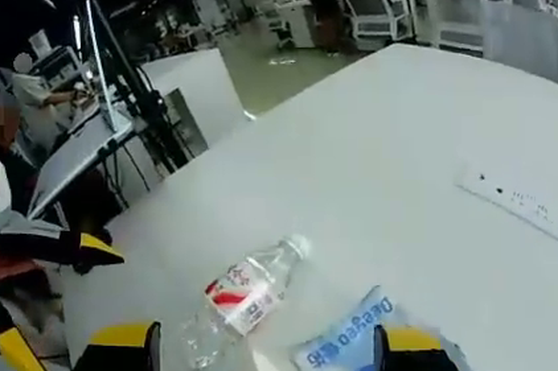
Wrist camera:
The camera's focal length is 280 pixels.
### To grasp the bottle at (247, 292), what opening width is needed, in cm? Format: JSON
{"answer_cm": 5.6}

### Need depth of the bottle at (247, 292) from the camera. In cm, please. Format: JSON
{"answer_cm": 24.4}

